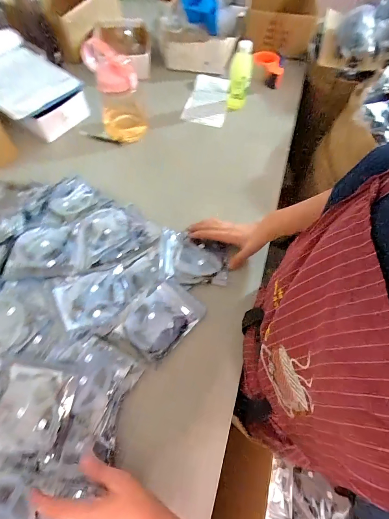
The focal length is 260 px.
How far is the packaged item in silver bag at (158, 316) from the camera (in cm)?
50.2
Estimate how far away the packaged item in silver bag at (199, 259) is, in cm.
54.7
